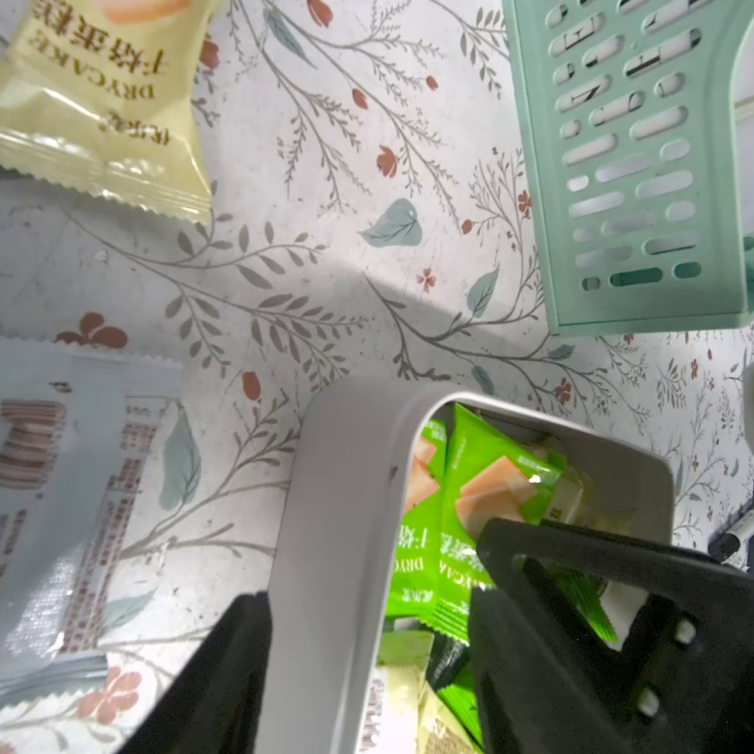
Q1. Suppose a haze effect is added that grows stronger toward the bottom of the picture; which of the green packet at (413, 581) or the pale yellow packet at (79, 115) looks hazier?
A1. the green packet

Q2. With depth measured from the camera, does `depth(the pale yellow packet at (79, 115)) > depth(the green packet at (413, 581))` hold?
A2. no

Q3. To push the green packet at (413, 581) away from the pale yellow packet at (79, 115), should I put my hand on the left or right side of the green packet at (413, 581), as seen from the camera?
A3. left

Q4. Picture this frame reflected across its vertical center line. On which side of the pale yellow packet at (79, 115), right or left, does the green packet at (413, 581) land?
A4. left

